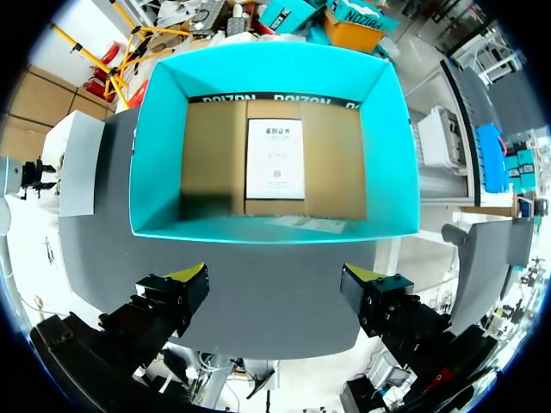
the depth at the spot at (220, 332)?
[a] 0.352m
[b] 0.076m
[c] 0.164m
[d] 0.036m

a

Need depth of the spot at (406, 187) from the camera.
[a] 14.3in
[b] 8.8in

b

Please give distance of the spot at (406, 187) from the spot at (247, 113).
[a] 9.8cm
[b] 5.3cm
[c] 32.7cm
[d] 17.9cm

c

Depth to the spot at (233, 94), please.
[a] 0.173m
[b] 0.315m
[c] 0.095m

b

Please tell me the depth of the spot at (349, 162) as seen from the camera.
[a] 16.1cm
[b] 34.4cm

b

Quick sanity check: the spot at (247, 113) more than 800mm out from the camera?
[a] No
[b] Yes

a

